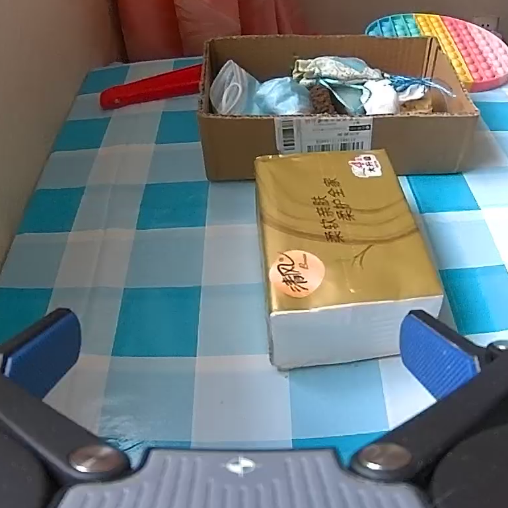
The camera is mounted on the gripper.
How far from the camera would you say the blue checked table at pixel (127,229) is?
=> About 382 mm from the camera.
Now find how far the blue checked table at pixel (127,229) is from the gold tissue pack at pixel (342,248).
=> Somewhere around 184 mm.
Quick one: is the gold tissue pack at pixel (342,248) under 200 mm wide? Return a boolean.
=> True
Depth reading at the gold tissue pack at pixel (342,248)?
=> 270 mm from the camera.
